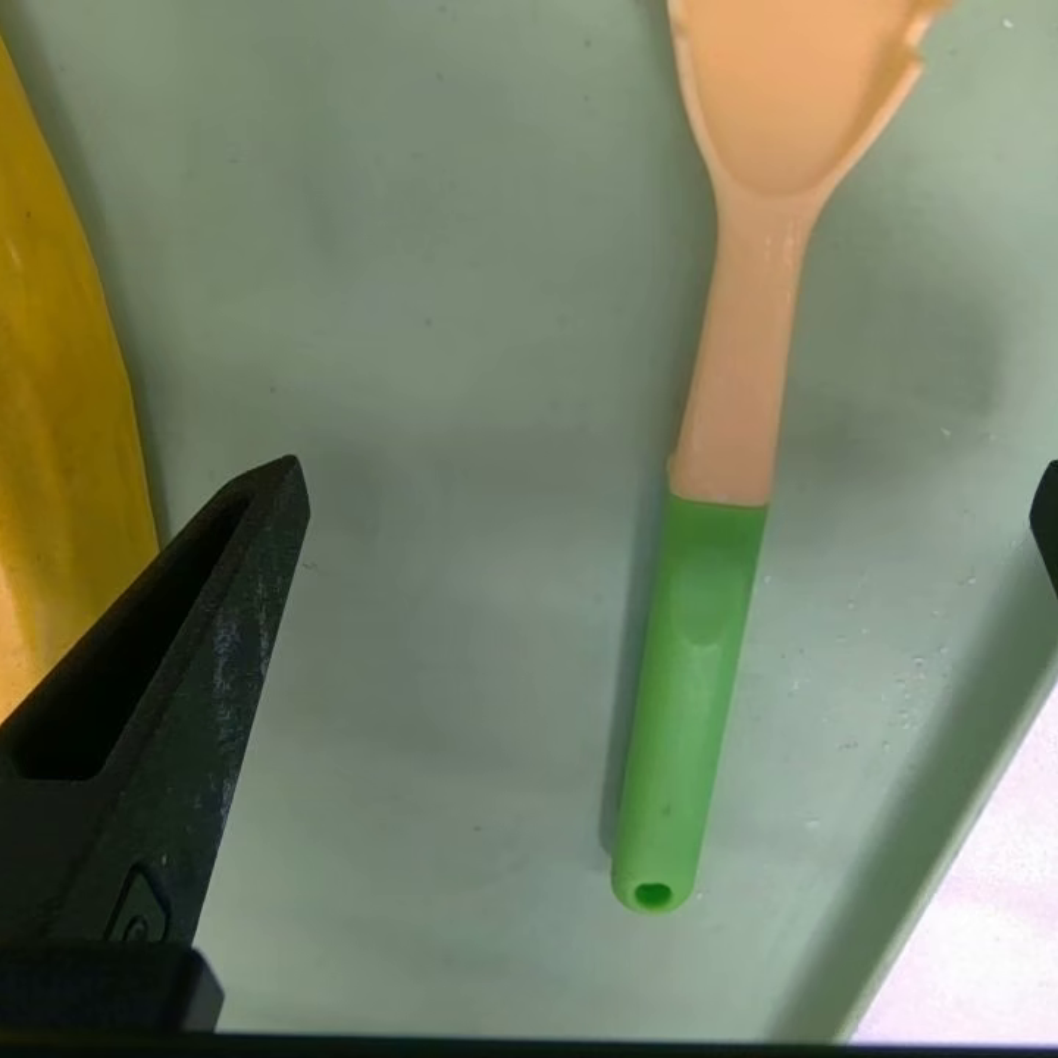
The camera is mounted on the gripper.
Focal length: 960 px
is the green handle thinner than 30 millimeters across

yes

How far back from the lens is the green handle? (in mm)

133 millimeters

